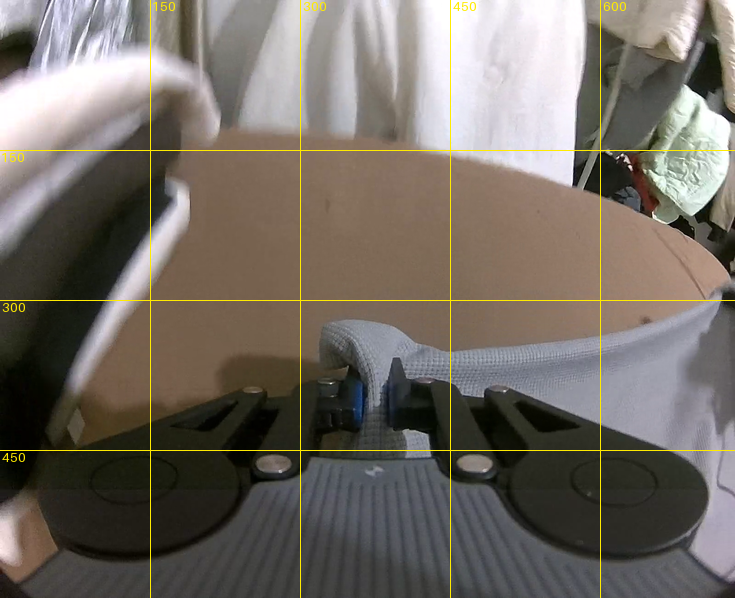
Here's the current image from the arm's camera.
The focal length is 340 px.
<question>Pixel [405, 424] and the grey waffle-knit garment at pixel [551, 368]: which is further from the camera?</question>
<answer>the grey waffle-knit garment at pixel [551, 368]</answer>
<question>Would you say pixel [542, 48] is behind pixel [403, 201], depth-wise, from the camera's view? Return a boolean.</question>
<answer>true</answer>
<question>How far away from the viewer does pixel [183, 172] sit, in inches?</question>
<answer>about 14.0 in</answer>
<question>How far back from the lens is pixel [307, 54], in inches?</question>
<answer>about 24.0 in</answer>
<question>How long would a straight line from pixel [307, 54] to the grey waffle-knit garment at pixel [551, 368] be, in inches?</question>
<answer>about 29.9 in</answer>
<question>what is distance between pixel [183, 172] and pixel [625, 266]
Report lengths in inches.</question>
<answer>about 22.0 in</answer>
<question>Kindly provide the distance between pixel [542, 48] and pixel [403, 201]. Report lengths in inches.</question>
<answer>about 24.2 in</answer>
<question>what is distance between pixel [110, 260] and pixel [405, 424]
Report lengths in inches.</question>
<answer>about 9.7 in</answer>
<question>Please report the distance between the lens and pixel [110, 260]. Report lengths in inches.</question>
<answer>about 8.2 in</answer>
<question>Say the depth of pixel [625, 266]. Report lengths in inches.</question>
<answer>about 13.4 in</answer>
